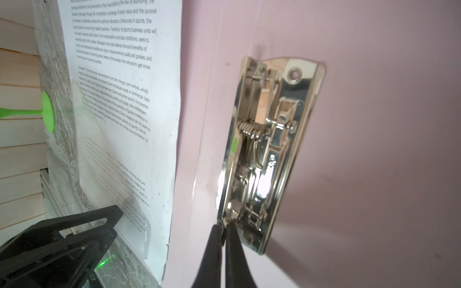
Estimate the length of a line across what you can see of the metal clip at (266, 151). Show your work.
Actual size ≈ 3.3 cm
Edge pixels: (228, 138), (293, 160)
Size in pixels = √((293 - 228)² + (160 - 138)²) = 69 px
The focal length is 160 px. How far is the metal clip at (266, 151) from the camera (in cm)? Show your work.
Distance from the camera = focal length · actual size / size in pixels = 160 · 3.3 / 69 = 7.7 cm
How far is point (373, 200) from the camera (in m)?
0.06
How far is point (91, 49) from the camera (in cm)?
17.2
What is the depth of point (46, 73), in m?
0.28
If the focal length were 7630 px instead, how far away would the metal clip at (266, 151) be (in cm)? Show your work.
Distance from the camera = focal length · actual size / size in pixels = 7630 · 3.3 / 69 = 364.9 cm
